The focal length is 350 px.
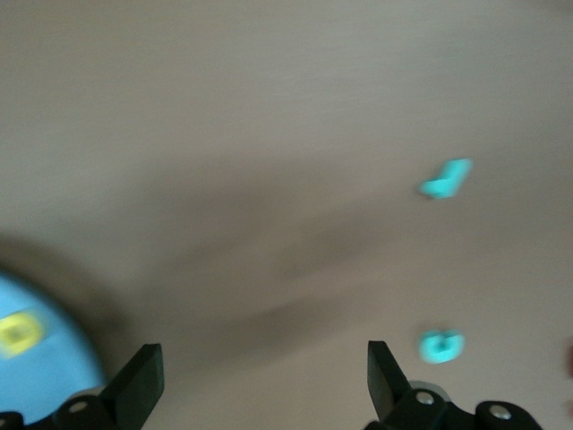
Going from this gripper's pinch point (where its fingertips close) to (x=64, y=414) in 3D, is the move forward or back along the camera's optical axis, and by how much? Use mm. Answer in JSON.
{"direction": "back", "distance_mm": 65}

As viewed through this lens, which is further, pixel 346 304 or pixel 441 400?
pixel 346 304

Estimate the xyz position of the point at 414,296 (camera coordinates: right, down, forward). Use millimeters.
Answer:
(85, 53, 237)

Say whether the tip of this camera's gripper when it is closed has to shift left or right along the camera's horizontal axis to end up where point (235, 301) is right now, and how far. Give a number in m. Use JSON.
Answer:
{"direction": "left", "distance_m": 0.025}

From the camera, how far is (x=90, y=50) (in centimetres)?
18.9

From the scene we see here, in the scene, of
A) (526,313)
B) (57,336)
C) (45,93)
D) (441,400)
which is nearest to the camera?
(441,400)

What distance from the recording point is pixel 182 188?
0.689ft

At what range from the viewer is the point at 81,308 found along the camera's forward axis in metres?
0.223

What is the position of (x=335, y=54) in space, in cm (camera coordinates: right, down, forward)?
(2.6, -9.4, 19.7)

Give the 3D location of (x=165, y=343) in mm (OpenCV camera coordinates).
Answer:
(-84, 84, 234)

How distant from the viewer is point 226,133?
20.4cm

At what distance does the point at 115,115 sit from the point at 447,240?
0.219 meters

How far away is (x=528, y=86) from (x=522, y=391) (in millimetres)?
220

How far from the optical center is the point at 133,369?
12.6cm

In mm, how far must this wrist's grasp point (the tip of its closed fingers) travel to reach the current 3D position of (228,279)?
72

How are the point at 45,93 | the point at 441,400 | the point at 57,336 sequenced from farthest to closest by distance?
the point at 57,336
the point at 45,93
the point at 441,400

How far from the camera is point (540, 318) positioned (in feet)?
0.810

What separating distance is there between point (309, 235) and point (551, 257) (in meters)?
0.168

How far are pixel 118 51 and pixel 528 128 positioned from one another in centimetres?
24.7

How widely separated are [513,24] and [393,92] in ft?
0.256

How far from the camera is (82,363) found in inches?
8.59

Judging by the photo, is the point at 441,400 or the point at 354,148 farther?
the point at 354,148

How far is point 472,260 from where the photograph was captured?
0.764 ft

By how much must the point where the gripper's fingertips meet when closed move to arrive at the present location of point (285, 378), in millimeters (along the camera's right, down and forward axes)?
(7, 51, 82)

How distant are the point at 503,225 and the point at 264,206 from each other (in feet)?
0.519

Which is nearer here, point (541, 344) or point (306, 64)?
point (306, 64)

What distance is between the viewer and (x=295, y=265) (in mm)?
226
